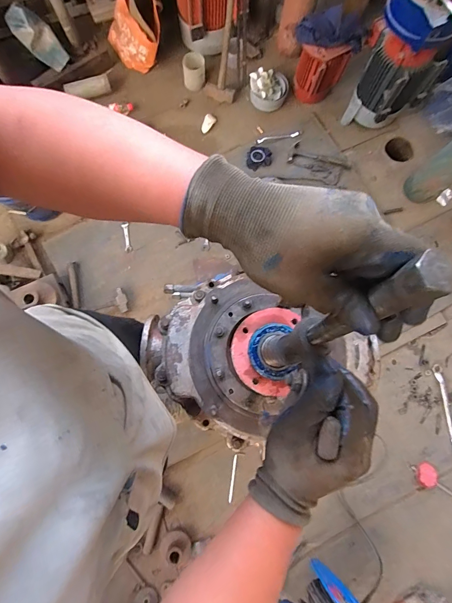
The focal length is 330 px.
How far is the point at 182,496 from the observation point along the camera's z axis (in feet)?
4.310

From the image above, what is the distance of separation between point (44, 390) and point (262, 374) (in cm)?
36.1

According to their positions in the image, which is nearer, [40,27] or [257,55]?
[40,27]

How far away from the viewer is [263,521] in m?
0.329

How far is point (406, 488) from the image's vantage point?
1.356m

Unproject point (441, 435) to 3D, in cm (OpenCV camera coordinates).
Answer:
(88.8, 54.8, 139.6)

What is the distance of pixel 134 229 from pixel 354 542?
156.4 cm

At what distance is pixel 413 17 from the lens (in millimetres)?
1183

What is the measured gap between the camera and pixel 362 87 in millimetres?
1546

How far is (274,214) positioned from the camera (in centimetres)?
21.4

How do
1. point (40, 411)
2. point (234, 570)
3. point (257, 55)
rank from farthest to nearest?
point (257, 55), point (234, 570), point (40, 411)

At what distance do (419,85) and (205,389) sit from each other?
1663 mm

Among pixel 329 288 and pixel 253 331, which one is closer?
pixel 329 288

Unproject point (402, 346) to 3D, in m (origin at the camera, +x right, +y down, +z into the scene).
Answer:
(0.781, 0.193, 1.470)

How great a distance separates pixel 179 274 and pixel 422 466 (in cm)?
127.3

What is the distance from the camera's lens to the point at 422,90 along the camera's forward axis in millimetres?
1482

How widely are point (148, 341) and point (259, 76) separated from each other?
1.462 meters

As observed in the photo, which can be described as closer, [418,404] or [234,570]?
[234,570]

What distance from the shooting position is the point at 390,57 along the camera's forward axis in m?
1.355

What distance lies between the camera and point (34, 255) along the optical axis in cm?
146.7

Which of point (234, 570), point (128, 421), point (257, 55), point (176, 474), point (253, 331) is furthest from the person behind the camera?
point (257, 55)

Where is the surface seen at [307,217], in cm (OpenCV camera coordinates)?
(5.2, -5.4, 20.4)

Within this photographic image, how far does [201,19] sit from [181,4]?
0.370 ft
